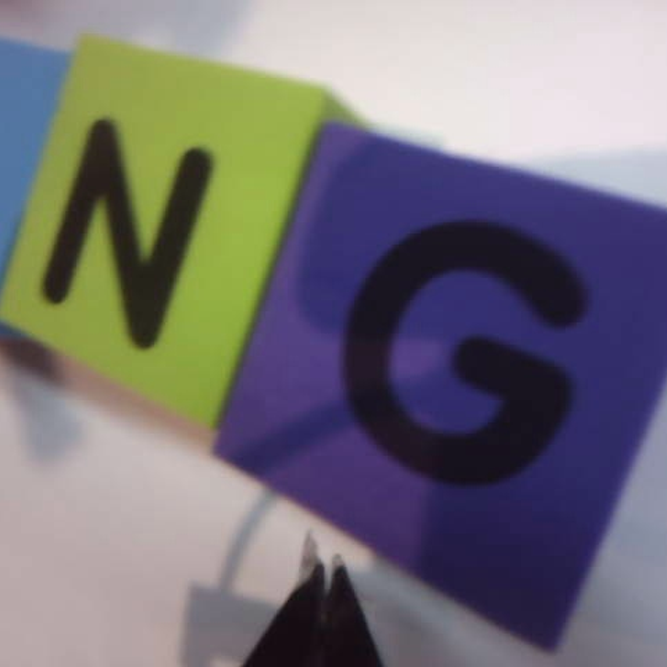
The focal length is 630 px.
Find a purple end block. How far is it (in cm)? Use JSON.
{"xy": [467, 336], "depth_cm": 7.5}
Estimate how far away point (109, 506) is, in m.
0.162
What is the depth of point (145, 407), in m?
0.159
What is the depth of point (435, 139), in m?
0.133
